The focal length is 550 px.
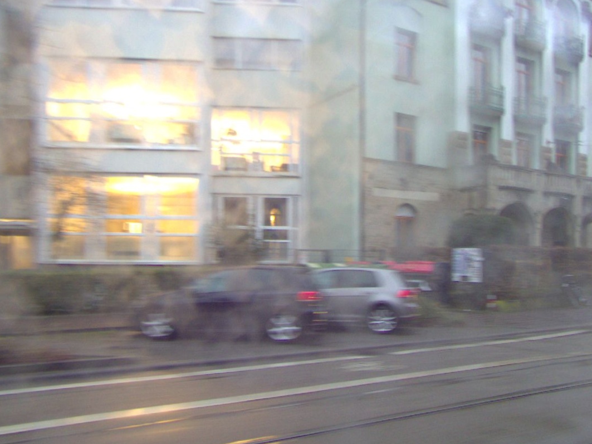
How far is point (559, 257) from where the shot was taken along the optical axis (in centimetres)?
1924

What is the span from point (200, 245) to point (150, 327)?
7.62 metres

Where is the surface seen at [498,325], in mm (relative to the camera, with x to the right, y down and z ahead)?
(4767, 2371, 13337)

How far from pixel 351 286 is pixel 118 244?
30.2ft

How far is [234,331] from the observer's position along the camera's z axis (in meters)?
11.7

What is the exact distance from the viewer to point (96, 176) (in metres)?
18.0

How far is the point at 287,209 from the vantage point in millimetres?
24455

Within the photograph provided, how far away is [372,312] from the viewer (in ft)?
39.8

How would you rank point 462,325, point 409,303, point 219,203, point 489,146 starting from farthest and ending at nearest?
point 489,146, point 219,203, point 462,325, point 409,303

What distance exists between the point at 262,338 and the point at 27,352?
183 inches

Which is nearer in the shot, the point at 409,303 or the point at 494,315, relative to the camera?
the point at 409,303

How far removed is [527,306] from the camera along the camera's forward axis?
17.4 meters

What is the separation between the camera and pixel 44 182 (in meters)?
14.6

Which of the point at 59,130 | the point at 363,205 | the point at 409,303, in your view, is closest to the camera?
the point at 409,303

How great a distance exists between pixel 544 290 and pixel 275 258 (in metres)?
10.6

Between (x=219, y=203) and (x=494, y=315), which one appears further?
(x=219, y=203)

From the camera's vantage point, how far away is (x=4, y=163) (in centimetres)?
2156

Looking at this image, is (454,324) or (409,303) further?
(454,324)

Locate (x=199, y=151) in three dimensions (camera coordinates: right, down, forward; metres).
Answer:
(-3.27, -2.27, 18.45)

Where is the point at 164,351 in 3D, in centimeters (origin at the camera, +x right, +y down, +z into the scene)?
(-222, 209, 894)

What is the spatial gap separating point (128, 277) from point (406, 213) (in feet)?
42.9

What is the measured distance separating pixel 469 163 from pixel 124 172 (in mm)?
14330

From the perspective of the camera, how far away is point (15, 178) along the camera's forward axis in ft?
59.7
